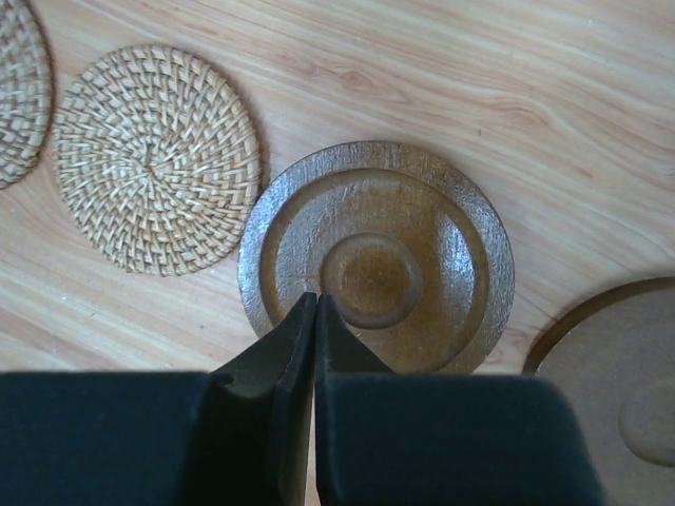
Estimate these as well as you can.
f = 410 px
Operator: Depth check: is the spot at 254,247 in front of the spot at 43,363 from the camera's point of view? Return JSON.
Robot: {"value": true}
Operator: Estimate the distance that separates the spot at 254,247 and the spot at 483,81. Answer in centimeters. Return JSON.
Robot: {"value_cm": 10.8}
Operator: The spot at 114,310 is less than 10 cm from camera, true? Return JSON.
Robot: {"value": false}
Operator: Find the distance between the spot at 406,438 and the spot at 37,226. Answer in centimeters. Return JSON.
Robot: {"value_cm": 22.9}
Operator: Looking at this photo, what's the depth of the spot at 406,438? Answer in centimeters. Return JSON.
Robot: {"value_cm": 3.0}
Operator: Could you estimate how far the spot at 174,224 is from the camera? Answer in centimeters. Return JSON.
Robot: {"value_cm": 17.9}
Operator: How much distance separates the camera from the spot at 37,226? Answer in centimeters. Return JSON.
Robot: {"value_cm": 20.0}
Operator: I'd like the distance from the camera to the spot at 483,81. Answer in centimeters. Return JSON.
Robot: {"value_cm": 14.8}
